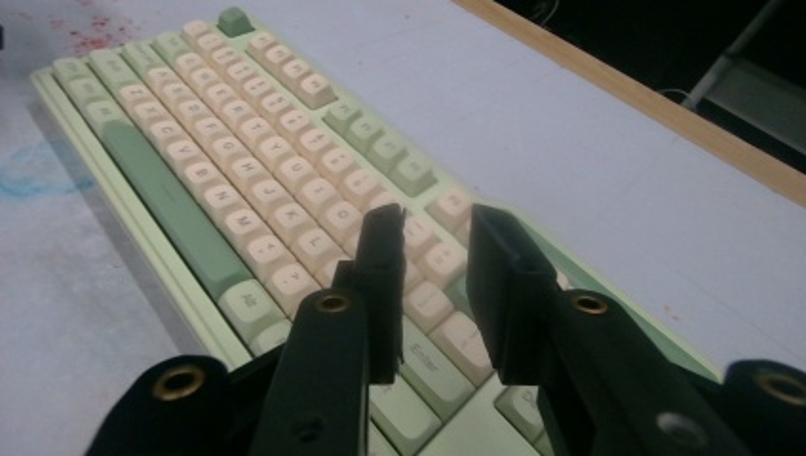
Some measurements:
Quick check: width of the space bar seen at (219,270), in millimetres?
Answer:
17 millimetres, roughly.
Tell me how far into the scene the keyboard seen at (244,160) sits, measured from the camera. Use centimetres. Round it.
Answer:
The depth is 21 centimetres.
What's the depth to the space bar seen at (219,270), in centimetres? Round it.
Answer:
Roughly 17 centimetres from the viewpoint.
